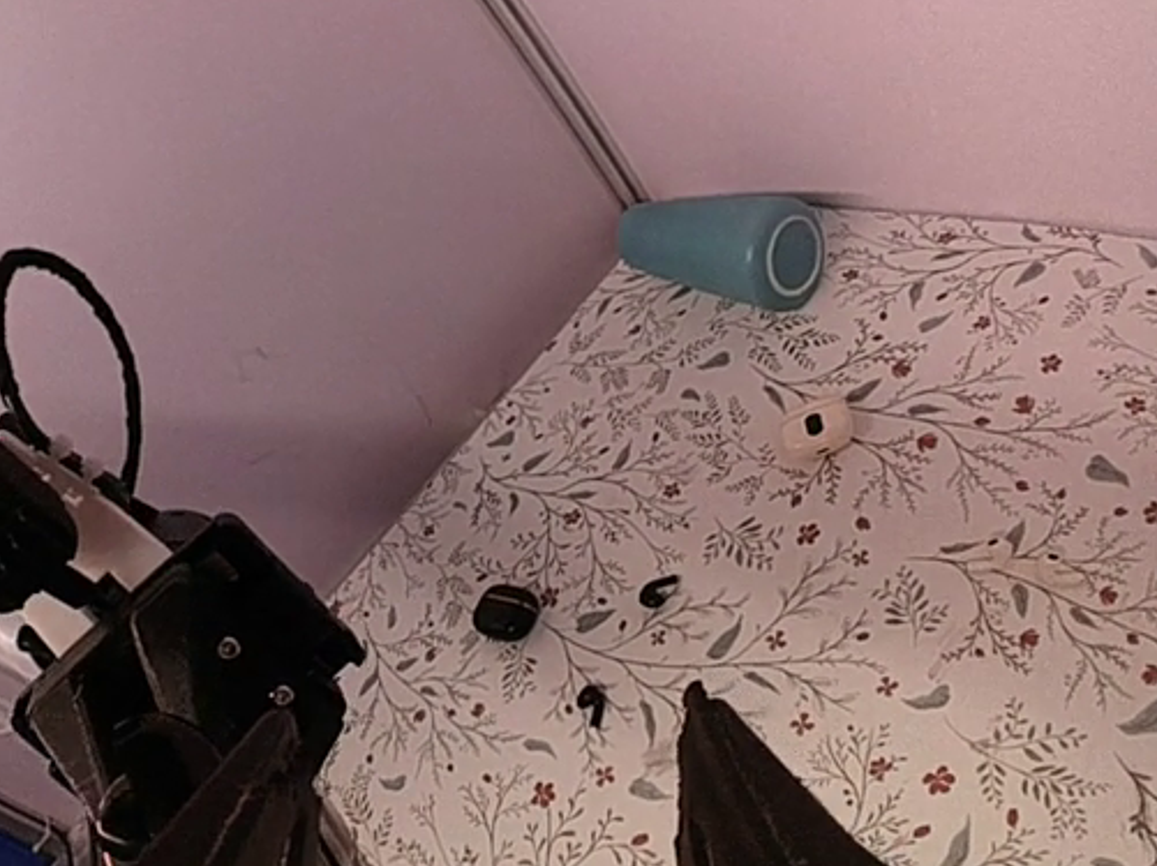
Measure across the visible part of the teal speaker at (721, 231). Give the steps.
Physical size ≈ 8.5 cm
Edges: (721, 197), (721, 294)
Size in pixels = 294 - 197 = 97 px
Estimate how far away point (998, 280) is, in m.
0.523
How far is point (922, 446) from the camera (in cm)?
47.9
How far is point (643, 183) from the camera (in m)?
0.925
